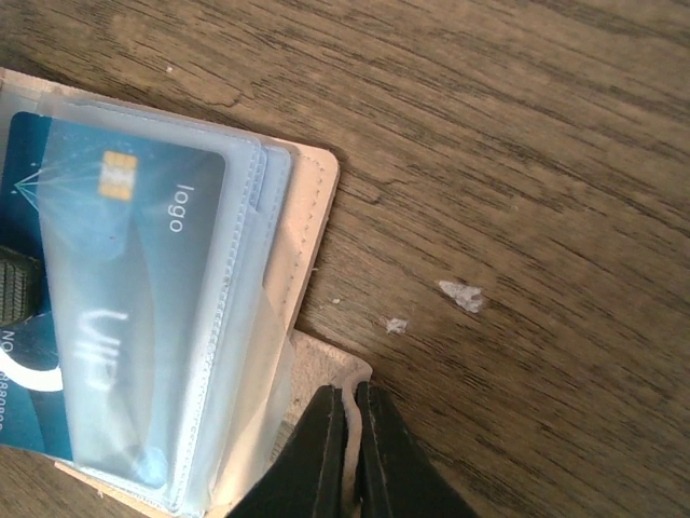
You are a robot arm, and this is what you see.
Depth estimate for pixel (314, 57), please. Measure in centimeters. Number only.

10.1

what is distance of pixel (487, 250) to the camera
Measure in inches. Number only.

3.6

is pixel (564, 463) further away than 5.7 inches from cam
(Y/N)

N

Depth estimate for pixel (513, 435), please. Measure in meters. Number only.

0.090

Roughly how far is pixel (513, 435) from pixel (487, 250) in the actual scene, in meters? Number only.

0.040

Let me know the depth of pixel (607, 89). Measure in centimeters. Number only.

8.5

